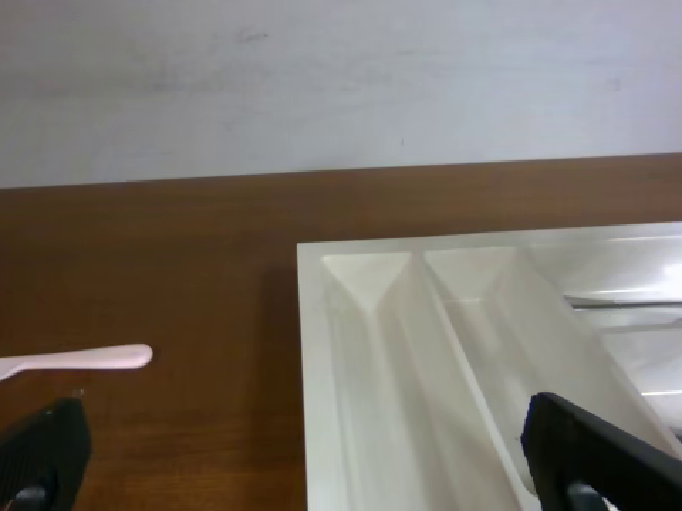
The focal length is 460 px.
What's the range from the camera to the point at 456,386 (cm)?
29.9cm
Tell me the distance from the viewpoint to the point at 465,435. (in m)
0.287m
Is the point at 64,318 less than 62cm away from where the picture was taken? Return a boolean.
True
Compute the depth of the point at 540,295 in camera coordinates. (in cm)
33.7cm
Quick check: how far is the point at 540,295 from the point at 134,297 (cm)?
32.9cm
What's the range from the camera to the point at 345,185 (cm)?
58.0cm
